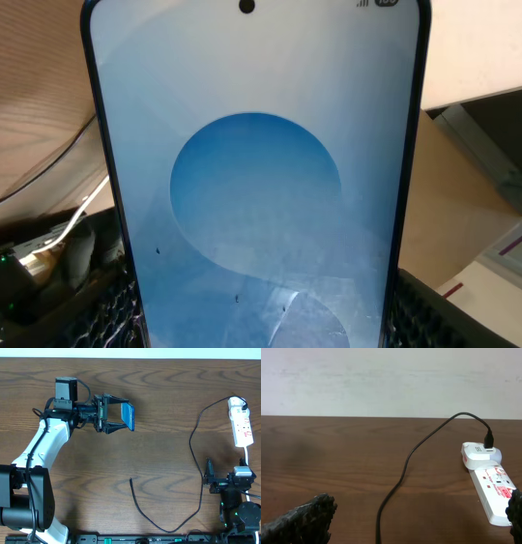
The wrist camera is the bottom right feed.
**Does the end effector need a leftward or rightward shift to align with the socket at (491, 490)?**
Hmm, right.

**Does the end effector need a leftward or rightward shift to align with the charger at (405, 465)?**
Hmm, left.

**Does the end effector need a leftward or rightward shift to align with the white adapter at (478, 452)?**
Hmm, right.

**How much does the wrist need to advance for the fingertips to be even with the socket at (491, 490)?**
Approximately 15.7 cm.

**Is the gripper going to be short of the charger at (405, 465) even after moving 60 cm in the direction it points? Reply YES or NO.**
NO

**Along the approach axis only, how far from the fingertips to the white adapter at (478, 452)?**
22.3 cm in the pointing direction.

